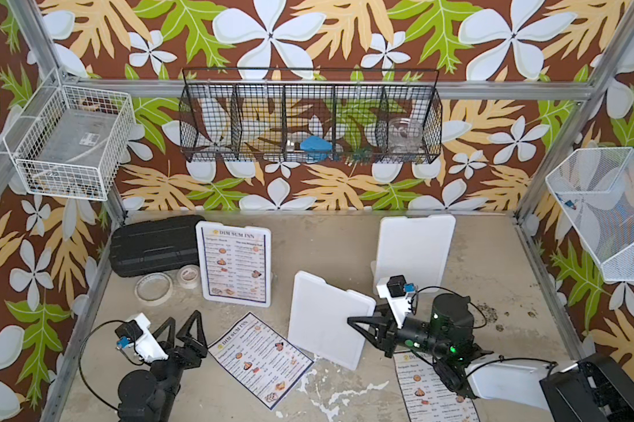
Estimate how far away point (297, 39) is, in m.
0.880
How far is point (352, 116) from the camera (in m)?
0.997
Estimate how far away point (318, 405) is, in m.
0.882
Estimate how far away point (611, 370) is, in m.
0.497
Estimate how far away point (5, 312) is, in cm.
79.6
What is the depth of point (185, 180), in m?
1.187
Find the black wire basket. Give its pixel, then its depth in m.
(255, 114), 1.011 m
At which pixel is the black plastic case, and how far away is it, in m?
(139, 247), 1.068 m
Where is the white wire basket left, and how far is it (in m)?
(68, 140), 0.864 m
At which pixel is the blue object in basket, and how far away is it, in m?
(316, 148), 0.958 m
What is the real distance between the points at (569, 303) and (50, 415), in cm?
125.0
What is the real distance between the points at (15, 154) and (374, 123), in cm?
74.2
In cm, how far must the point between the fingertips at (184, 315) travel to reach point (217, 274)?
18.5
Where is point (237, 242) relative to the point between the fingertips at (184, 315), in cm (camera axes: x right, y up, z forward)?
8.6, 14.6, 10.8
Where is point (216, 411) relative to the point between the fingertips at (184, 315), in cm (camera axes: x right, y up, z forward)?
5.0, -21.0, 5.8
